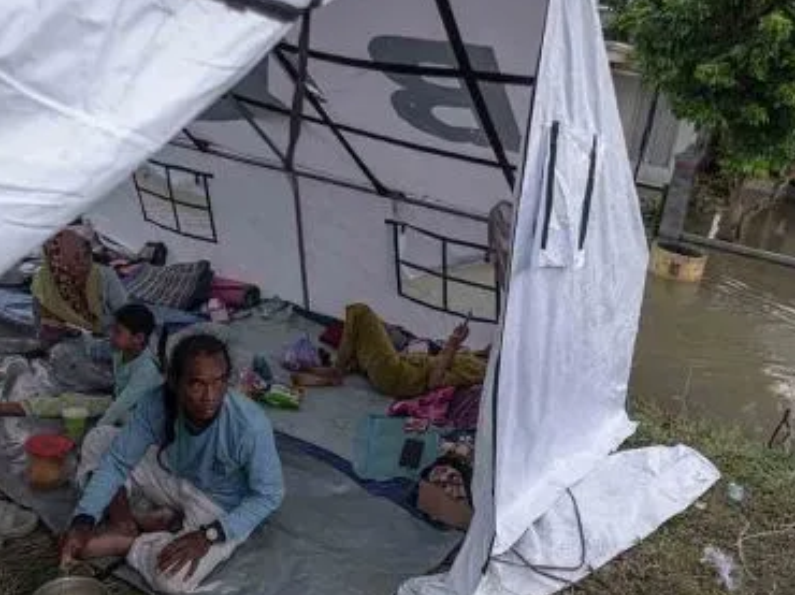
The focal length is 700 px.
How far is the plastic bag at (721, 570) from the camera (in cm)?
334.1
